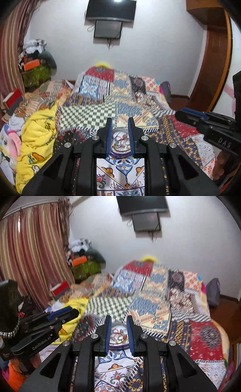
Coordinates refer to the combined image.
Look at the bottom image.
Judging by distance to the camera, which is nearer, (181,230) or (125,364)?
(125,364)

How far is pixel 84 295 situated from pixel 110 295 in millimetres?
390

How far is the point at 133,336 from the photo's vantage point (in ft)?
0.256

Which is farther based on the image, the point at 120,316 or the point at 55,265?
the point at 55,265

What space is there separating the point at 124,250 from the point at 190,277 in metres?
1.197

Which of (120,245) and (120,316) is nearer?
(120,316)

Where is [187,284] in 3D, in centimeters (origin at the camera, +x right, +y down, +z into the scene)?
(51.9, -7.8, 54.3)

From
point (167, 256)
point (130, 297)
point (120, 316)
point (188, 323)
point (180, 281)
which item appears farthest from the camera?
point (167, 256)

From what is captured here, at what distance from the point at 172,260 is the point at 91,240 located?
153.5 centimetres

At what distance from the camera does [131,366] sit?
208mm

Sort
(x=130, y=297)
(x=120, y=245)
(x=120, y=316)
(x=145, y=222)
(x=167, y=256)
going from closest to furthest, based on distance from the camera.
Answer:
(x=120, y=316)
(x=130, y=297)
(x=145, y=222)
(x=167, y=256)
(x=120, y=245)

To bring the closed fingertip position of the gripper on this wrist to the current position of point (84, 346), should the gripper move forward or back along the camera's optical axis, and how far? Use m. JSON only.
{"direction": "back", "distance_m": 0.067}

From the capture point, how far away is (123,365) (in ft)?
0.708

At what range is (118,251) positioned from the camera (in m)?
1.523

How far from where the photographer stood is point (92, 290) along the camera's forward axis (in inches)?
40.45

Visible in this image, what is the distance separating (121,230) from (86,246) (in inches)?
27.03

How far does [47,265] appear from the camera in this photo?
4.496ft

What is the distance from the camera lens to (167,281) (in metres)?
0.606

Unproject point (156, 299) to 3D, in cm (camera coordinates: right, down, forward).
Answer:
(19.9, 1.7, 44.7)

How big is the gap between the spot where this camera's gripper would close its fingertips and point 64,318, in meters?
0.088

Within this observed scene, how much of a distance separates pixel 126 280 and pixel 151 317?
16.48 inches

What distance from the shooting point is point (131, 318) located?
0.358 feet

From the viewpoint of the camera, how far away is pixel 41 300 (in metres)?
1.296

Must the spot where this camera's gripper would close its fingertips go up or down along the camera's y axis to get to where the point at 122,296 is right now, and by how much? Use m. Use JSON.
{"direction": "up", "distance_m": 0.033}

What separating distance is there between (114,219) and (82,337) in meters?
1.668

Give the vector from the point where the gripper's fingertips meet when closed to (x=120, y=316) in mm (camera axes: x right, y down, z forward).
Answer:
(11, 47, 239)

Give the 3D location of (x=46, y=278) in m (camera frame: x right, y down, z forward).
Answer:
(-1.377, -0.319, 1.385)
